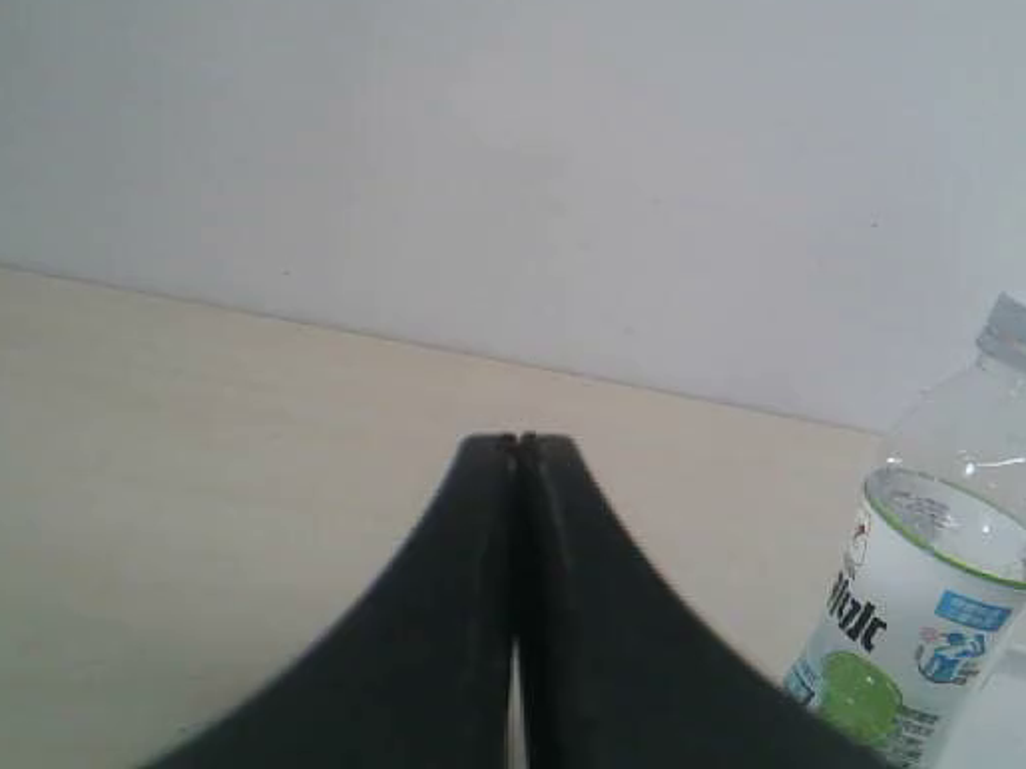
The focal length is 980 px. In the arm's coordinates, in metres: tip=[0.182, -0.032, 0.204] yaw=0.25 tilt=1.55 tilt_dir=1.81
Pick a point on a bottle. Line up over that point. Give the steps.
Bottle: pixel (939, 592)
Where the gripper would land: below the image
Offset right in the image: about 0.181 m
Offset up in the image: about 0.173 m
Image right, in the arm's axes = (cos(yaw), sin(yaw)) = (cos(0.25), sin(0.25)) = (0.969, 0.247)
Image up, in the arm's axes = (-sin(yaw), cos(yaw)) = (-0.247, 0.969)
Move = offset right * image right + offset up * image up = 0.181 * (0.969, 0.247) + 0.173 * (-0.247, 0.969) = (0.133, 0.212) m
Goal = tip + move = (0.182, -0.032) + (0.133, 0.212) = (0.315, 0.180) m
Distance to move = sqrt(0.133^2 + 0.212^2) = 0.250 m
Lined up to begin with (within 0.02 m)? 0.250 >= 0.02, so no
